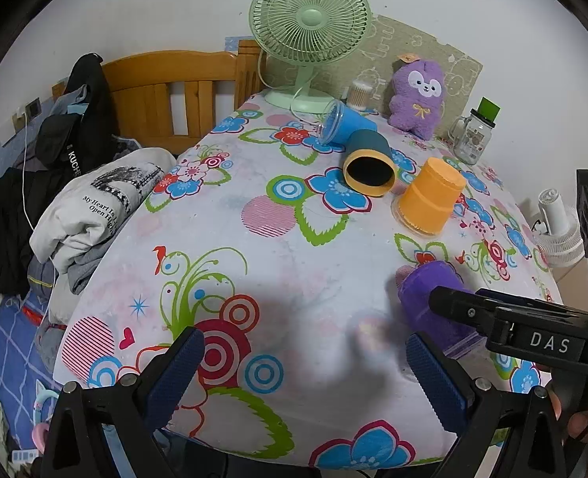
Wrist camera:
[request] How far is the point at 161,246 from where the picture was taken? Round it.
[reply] Somewhere near 8 inches.
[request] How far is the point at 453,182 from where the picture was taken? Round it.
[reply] Somewhere near 8 inches.
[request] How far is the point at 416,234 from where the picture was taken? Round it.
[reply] Somewhere near 10 inches.
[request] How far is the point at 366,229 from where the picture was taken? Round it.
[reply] Somewhere near 10 inches.
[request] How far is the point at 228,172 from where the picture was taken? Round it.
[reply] Somewhere near 11 inches.
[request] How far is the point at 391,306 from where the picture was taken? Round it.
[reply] Somewhere near 8 inches.
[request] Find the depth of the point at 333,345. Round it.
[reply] I'd say 7 inches.
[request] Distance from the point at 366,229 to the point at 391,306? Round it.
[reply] About 4 inches.
